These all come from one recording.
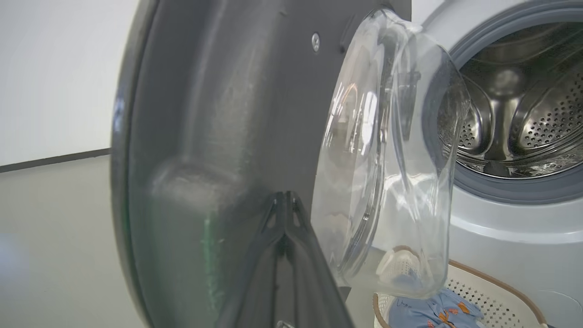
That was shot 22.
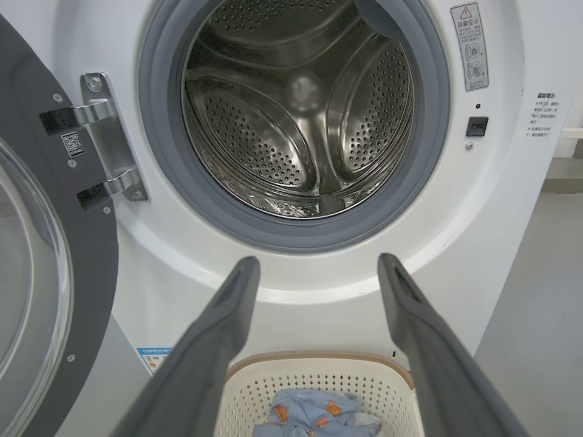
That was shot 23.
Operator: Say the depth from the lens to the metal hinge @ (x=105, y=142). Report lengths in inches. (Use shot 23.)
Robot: 12.5
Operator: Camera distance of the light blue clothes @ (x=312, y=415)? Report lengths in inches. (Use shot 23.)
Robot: 17.6
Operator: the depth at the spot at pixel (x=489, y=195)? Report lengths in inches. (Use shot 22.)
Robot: 16.8
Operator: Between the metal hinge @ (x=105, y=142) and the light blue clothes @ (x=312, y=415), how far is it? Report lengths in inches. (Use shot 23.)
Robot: 17.5
